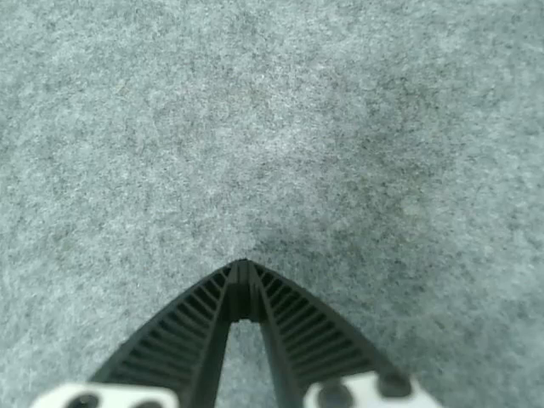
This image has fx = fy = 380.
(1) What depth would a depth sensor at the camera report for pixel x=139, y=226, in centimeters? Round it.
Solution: 17 centimeters
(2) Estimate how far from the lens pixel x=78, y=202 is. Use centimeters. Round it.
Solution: 17 centimeters
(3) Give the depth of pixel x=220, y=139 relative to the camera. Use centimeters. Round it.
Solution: 17 centimeters
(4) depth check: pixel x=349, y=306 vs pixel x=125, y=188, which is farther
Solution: Pixel x=125, y=188
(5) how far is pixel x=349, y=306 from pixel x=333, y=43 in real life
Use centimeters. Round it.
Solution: 12 centimeters
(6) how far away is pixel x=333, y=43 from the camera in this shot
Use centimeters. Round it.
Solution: 18 centimeters
